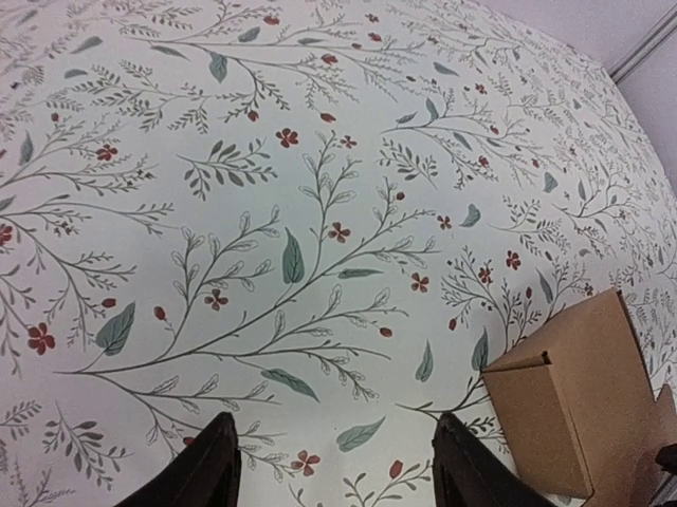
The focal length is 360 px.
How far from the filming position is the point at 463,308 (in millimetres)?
236

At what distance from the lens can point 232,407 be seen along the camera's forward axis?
0.569 feet

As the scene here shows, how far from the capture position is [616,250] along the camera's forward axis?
0.322m

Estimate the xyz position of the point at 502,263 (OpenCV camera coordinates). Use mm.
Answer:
(131, 12, 261)

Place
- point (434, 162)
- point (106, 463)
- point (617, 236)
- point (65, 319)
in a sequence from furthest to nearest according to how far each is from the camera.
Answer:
1. point (617, 236)
2. point (434, 162)
3. point (65, 319)
4. point (106, 463)

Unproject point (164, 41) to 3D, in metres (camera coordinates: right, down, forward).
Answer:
(-0.147, -0.178, 0.252)

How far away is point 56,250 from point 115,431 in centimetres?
11.1

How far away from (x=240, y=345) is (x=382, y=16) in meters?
0.370

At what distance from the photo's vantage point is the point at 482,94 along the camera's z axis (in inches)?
13.46

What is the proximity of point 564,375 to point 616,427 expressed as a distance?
68 millimetres

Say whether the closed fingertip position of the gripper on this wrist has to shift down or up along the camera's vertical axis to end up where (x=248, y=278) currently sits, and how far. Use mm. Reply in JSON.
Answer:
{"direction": "up", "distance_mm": 35}

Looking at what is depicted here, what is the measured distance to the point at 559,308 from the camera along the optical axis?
0.263 metres

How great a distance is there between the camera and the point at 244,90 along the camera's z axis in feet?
0.830

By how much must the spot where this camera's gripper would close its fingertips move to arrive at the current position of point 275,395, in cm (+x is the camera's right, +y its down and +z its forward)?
(-3.3, 2.7, 9.0)

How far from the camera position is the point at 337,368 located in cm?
19.7

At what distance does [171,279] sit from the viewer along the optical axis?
7.44 inches

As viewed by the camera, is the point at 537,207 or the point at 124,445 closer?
the point at 124,445

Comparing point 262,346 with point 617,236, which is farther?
point 617,236

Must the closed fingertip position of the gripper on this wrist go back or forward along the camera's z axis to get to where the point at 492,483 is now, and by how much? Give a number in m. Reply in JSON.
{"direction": "back", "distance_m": 0.035}

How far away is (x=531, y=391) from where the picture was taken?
0.589 ft

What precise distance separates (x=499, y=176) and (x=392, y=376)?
20.3 cm

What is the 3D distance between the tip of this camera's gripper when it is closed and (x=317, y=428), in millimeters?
101

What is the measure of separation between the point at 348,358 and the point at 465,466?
13.6 centimetres

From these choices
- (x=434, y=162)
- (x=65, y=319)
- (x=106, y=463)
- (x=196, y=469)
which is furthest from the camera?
(x=434, y=162)

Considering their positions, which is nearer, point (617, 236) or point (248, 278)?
point (248, 278)

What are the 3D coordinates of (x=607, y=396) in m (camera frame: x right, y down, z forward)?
(0.173, 0.095, 0.171)

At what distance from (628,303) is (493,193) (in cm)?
21.4
